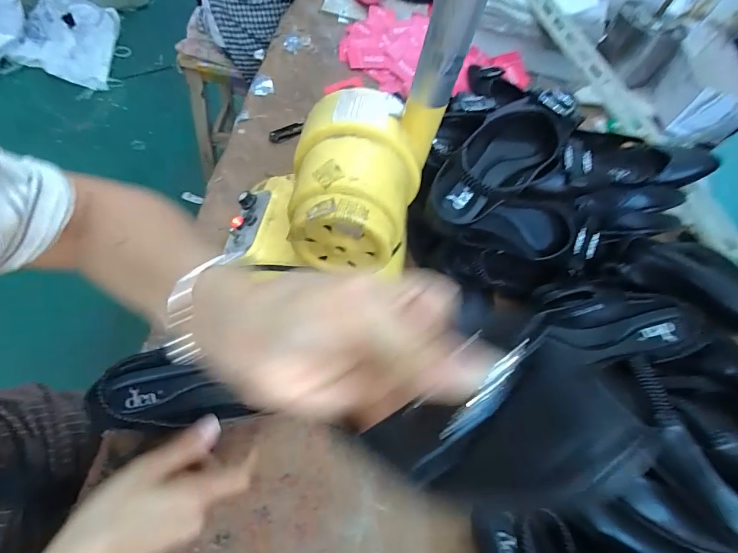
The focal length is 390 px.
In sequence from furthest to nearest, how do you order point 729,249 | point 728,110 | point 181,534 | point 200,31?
point 200,31 > point 728,110 > point 729,249 > point 181,534

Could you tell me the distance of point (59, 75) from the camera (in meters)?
1.562

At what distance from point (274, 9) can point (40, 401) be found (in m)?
0.857

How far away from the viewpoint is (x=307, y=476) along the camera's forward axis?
1.249ft

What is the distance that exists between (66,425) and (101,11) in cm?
215.6

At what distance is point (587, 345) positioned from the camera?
1.454 ft

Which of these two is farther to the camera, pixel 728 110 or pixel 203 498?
pixel 728 110

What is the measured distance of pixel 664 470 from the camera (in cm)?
33.3

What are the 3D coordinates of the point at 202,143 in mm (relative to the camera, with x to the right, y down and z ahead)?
(-502, -400, 1183)

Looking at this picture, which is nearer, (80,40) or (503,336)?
(503,336)

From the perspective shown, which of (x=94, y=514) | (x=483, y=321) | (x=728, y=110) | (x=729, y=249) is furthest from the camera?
(x=728, y=110)

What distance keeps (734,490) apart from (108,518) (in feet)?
1.577

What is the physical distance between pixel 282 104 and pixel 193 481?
56.7 cm

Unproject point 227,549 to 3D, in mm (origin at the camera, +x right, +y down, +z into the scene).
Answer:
(-122, 236, 340)

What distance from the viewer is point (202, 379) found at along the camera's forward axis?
401mm

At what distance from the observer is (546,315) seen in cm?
46.5

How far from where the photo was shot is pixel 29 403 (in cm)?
42.6

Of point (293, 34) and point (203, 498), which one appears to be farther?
point (293, 34)

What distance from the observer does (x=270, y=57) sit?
0.714 m

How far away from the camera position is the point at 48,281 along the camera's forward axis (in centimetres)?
65.6

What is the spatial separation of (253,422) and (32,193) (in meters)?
0.263

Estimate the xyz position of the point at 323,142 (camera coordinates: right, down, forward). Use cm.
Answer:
(-4.1, -12.0, 35.3)

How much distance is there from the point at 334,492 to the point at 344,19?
2.751ft
